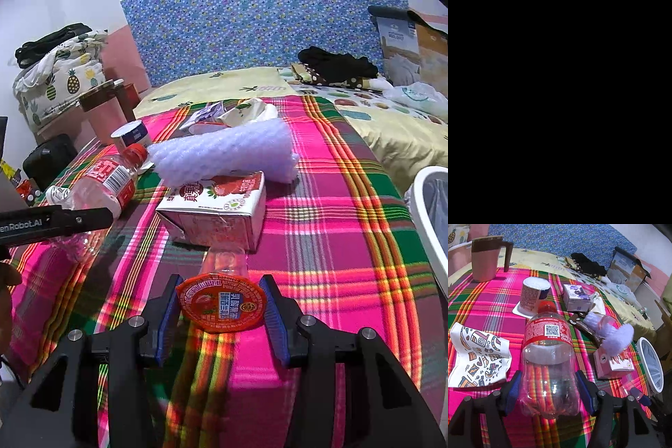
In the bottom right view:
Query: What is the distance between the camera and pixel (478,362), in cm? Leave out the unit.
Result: 9.3
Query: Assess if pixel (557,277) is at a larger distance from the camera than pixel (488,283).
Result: Yes.
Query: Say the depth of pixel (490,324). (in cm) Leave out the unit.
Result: 14.4
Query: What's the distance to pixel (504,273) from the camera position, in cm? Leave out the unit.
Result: 26.1
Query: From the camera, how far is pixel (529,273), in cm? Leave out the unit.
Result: 30.0
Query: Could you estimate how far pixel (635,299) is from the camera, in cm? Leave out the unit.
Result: 92.7
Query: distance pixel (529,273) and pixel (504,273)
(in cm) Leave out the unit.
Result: 8.3
